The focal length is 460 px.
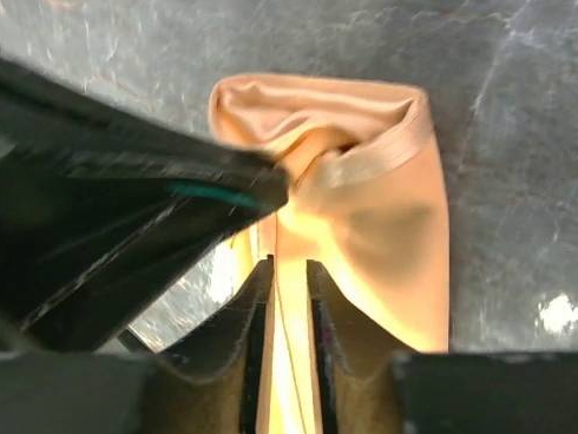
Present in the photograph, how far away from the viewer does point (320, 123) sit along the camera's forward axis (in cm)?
13.1

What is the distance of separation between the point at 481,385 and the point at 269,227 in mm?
131

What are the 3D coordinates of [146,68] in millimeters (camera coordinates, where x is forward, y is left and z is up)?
(199, 62, 64)

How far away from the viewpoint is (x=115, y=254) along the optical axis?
0.370 feet

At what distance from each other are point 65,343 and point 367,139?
94 millimetres

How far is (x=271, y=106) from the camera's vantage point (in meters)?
0.146

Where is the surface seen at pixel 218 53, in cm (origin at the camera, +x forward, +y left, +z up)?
(17.0, 2.6, 6.1)

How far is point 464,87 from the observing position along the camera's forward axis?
0.122 metres

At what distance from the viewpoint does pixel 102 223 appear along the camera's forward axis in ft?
0.361

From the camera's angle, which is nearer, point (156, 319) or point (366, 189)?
point (366, 189)

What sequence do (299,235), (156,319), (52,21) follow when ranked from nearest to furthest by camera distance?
(299,235) → (52,21) → (156,319)

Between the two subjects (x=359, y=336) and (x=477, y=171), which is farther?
(x=477, y=171)

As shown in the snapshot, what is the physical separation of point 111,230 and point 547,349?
0.126 meters

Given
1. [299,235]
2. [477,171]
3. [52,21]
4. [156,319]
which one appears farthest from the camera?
[156,319]

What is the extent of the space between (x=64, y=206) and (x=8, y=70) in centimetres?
3.0

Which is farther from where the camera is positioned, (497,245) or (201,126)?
(201,126)

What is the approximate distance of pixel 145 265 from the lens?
128 mm

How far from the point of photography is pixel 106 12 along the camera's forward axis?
0.202 m

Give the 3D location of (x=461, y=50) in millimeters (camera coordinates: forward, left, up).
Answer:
(119, -45, 44)

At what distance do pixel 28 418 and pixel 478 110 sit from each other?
0.396 feet

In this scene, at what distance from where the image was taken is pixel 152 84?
20.0 cm

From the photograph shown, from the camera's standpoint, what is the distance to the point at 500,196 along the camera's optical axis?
127 mm

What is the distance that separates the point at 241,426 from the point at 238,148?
89 mm
